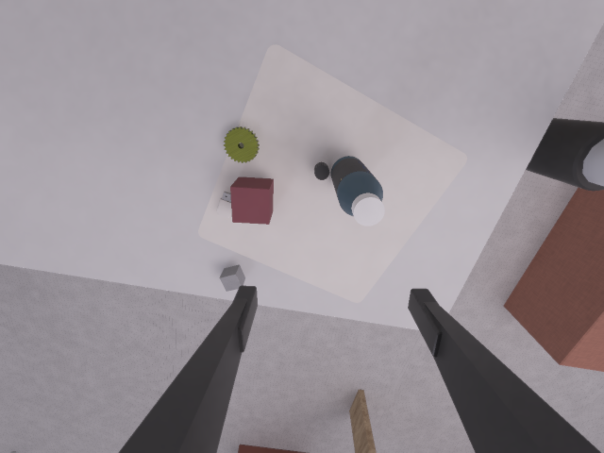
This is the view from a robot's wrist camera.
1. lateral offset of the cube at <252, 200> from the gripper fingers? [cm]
left: 9 centimetres
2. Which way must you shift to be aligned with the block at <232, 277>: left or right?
left
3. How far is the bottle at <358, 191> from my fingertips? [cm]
approx. 15 centimetres
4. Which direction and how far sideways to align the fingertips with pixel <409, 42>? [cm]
right: 11 centimetres
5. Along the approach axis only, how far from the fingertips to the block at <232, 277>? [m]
approx. 0.26 metres
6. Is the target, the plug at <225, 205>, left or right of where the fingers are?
left
